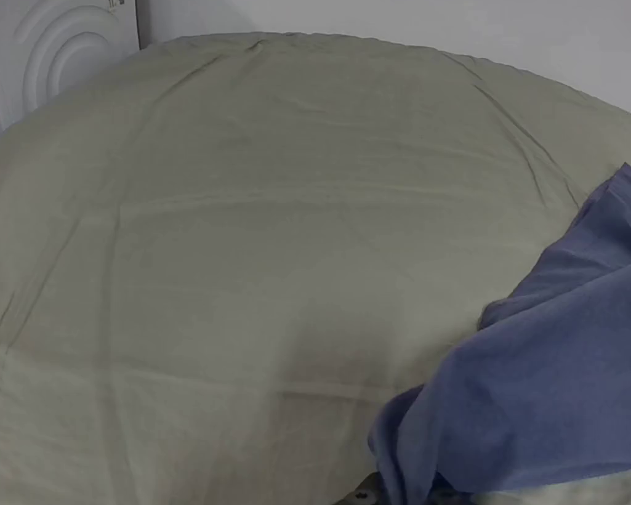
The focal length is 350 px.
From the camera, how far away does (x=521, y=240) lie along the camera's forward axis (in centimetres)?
19.7

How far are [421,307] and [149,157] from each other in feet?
0.853

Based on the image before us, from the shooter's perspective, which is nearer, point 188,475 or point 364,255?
point 188,475

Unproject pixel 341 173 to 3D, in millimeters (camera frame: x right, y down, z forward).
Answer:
(17, -57, 250)

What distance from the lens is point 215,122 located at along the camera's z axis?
0.332 m

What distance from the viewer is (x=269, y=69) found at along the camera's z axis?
48.2 centimetres

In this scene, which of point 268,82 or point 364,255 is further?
point 268,82

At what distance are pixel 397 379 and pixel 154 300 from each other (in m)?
0.128

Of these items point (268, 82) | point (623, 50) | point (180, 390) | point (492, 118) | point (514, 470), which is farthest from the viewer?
point (623, 50)

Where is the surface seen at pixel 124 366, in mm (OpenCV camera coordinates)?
(-93, 48, 147)

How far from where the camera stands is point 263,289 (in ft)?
0.574

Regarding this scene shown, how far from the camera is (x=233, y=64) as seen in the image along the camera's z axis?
20.47 inches

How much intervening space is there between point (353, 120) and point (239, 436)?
288 millimetres

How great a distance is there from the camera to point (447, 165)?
262mm

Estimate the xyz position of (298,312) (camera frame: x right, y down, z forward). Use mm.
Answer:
(-8, 28, 163)

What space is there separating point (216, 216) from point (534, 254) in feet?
0.658

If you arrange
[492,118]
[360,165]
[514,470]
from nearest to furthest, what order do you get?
1. [514,470]
2. [360,165]
3. [492,118]

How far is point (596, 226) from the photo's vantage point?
0.206m

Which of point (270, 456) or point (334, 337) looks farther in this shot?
point (334, 337)

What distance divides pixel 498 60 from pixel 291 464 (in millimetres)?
1101

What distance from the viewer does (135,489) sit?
107mm

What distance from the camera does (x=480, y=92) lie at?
0.453 meters

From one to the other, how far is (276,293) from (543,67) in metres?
1.079
